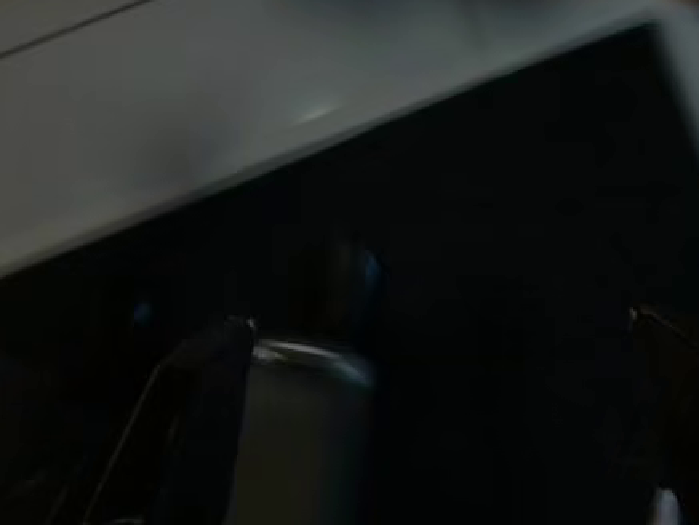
Q: What's the depth of point (125, 453) in this frame, in centimeters? Reply in plain English.
A: From where the picture was taken, point (125, 453) is about 7.4 cm away.
Q: What distance separates point (696, 120) from the camera, in centimeters? Reply in plain English.
A: From where the picture was taken, point (696, 120) is about 57.3 cm away.
Q: Pick the nearer of point (112, 29) and point (213, 423). Reply in plain English.
A: Comparing how far point (112, 29) and point (213, 423) are from the camera, the nearer is point (213, 423).
Q: What's the depth to point (235, 407), in centimeters? Reply in plain English.
A: The distance between the lens and point (235, 407) is 10.3 cm.
